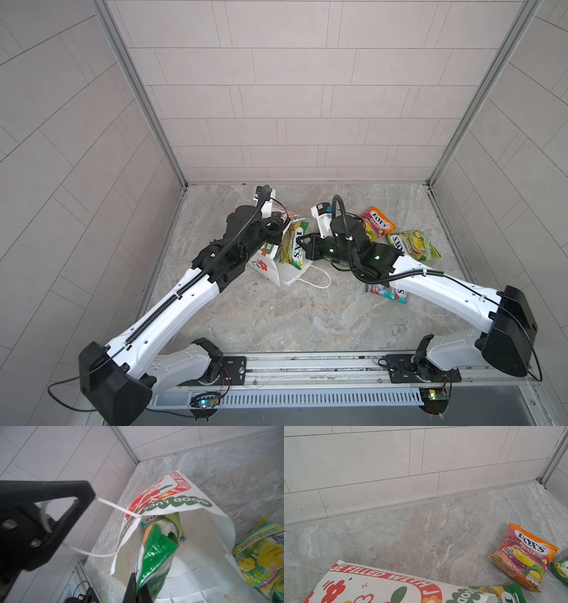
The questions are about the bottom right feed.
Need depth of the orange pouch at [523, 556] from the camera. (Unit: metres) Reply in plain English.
The orange pouch at [523, 556] lies at roughly 0.498 m from the camera.

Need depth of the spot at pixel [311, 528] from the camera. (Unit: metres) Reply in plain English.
The spot at pixel [311, 528] lies at roughly 0.515 m from the camera.

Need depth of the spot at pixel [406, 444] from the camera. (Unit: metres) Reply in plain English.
The spot at pixel [406, 444] lies at roughly 0.525 m from the camera.

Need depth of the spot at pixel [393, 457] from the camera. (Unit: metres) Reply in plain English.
The spot at pixel [393, 457] lies at roughly 0.533 m from the camera.

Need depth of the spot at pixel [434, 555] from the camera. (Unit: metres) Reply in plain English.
The spot at pixel [434, 555] lies at roughly 0.492 m from the camera.

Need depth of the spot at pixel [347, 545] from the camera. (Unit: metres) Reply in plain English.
The spot at pixel [347, 545] lies at roughly 0.489 m from the camera.

